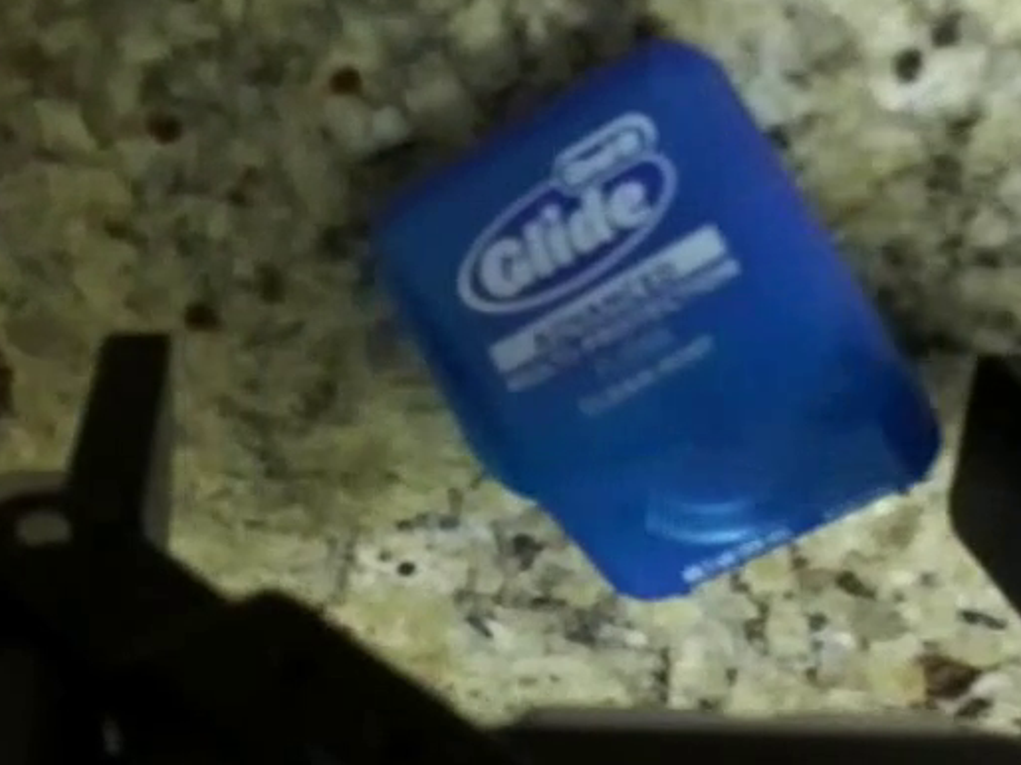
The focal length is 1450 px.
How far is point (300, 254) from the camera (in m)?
0.163
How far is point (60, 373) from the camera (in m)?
0.171
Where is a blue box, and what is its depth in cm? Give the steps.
Position in the image: (677, 379)
Edges: (515, 125), (777, 543)
Apparent span = sqrt((777 - 515)^2 + (543 - 125)^2) = 493 px
Actual span: about 5.1 cm
Distance = focal length * actual span / apparent span = 1450 * 5.1 / 493 = 15.0 cm
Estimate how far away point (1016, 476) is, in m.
0.148
